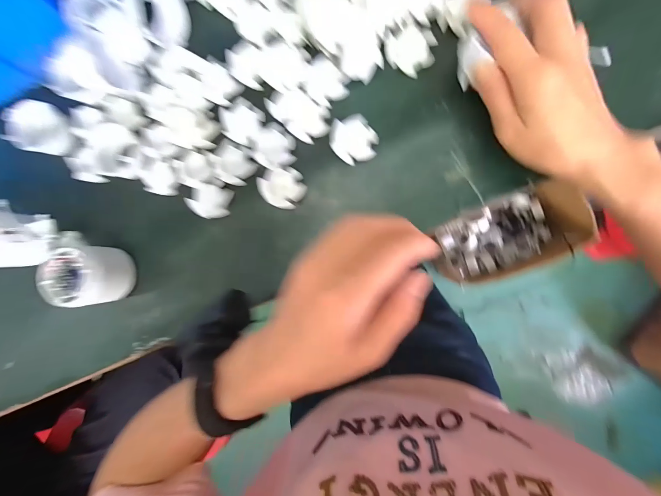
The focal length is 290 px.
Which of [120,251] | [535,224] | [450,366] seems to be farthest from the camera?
[535,224]

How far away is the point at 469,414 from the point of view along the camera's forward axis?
0.249m

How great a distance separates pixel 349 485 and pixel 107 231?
0.383 m

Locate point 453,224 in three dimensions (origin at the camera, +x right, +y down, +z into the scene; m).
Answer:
(0.353, -0.066, 0.820)

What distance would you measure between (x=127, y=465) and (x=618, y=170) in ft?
1.375

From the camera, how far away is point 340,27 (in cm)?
26.2

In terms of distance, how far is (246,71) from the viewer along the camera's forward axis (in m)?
0.294

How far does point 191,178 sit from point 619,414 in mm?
1324

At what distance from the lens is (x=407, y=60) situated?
0.272m

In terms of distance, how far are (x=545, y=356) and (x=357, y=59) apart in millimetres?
1070

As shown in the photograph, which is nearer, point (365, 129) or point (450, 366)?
point (365, 129)

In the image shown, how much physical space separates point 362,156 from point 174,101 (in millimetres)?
212

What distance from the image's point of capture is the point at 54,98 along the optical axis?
310 mm

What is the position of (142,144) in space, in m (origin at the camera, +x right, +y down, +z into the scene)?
(-0.200, -0.110, 0.303)

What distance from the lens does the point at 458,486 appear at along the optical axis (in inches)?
7.61

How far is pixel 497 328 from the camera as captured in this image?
3.019 feet

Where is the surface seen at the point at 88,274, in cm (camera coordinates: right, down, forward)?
(-22.3, 2.5, 26.3)

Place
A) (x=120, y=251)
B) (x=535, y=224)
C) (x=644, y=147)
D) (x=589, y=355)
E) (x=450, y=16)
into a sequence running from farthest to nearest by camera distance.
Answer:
(x=589, y=355) > (x=535, y=224) > (x=120, y=251) > (x=450, y=16) > (x=644, y=147)

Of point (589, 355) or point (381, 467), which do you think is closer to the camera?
point (381, 467)

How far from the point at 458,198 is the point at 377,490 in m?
0.241

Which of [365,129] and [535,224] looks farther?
[535,224]

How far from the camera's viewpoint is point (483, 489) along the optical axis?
0.187m

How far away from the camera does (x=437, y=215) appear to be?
0.891 feet
